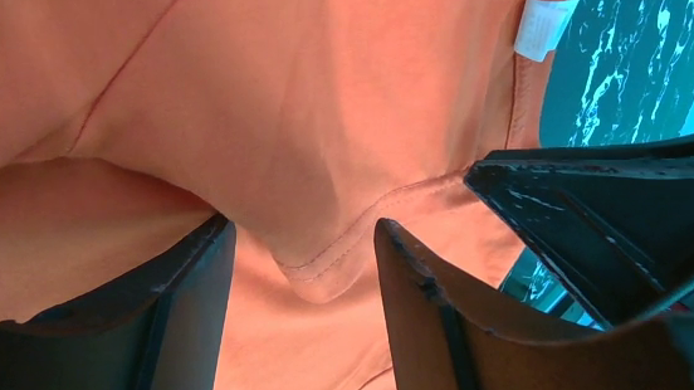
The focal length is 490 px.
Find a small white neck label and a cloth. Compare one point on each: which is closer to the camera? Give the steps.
Small white neck label: at (547, 18), depth ≈ 20.2 cm
Cloth: at (152, 43), depth ≈ 10.9 cm
Compare the depths: 10.9 < 20.2
Closer: cloth
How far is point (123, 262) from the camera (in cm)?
13.5
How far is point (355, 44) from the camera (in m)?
0.15
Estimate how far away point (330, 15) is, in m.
0.14
